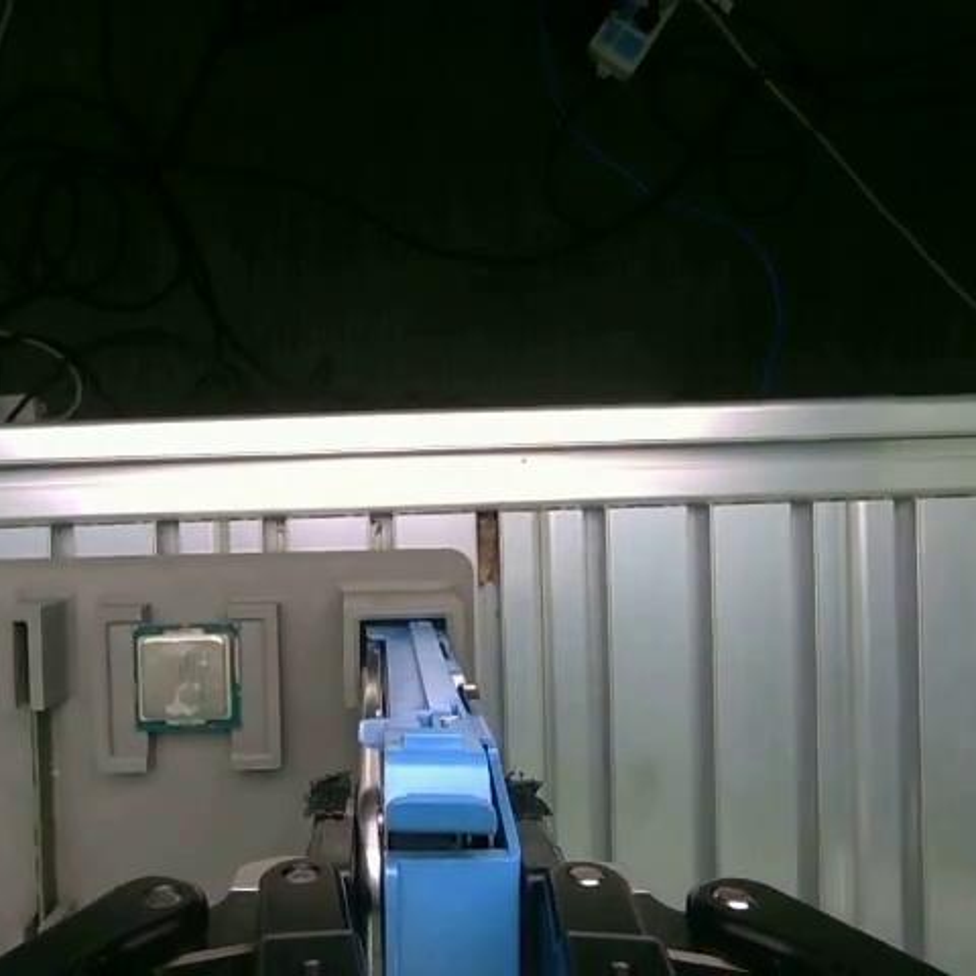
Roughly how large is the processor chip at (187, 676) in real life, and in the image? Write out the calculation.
Physical size ≈ 3.6 cm
Edges: (187, 625), (187, 726)
Size in pixels = 726 - 625 = 101 px
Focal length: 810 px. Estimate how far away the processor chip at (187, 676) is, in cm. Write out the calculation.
Depth = focal length × physical size / size in pixels = 810 × 3.6 / 101 = 28.9 cm
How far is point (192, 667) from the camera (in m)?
0.280
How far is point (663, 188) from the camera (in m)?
1.153
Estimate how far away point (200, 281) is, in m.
1.136
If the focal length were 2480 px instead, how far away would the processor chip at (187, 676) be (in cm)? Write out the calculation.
Depth = focal length × physical size / size in pixels = 2480 × 3.6 / 101 = 88.4 cm
